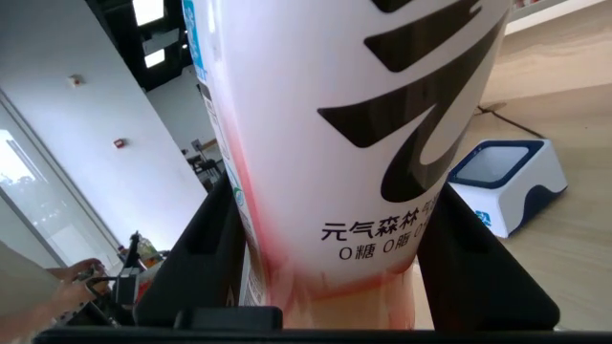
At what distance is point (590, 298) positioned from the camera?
29.7cm

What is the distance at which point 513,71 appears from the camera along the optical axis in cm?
67.4

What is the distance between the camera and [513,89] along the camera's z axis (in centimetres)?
70.3

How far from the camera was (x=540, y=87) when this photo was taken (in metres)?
0.65

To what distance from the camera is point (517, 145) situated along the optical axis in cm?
38.7

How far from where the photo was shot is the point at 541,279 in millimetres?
336

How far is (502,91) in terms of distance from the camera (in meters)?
0.72
